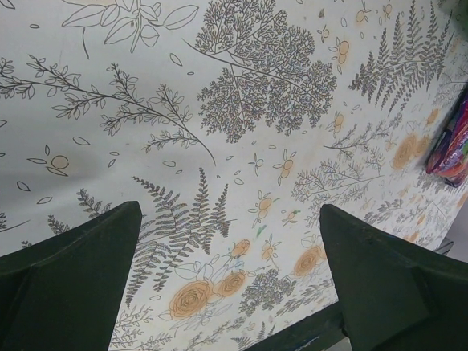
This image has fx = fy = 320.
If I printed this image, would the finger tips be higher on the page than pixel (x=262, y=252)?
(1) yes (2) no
(1) yes
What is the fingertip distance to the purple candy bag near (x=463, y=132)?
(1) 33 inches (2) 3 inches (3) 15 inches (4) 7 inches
(3) 15 inches
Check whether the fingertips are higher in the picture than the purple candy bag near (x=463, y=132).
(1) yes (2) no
(2) no
